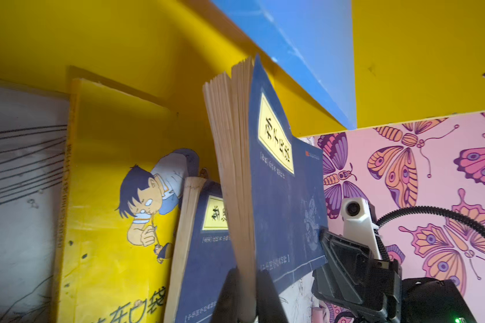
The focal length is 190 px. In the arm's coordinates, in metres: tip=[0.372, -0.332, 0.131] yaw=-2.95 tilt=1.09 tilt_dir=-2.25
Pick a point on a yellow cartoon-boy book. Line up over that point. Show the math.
Yellow cartoon-boy book: pixel (113, 195)
Spot straight below the gripper: (137, 251)
Gap right in the image: about -0.021 m
Gap up in the image: about 0.040 m
Image right, in the arm's axes = (cos(yaw), sin(yaw)) = (cos(-2.95), sin(-2.95)) = (-0.982, -0.190)
Image up, in the arm's axes = (-sin(yaw), cos(yaw)) = (0.190, -0.982)
Move = gap right * image right + gap up * image up = -0.021 * (-0.982, -0.190) + 0.040 * (0.190, -0.982) = (0.028, -0.035) m
New position = tip + move = (0.372, -0.332) + (0.028, -0.035) = (0.400, -0.367) m
Distance to move = sqrt(0.028^2 + (-0.035)^2) = 0.045 m
Already lined up (within 0.02 m)? 0.045 >= 0.02, so no
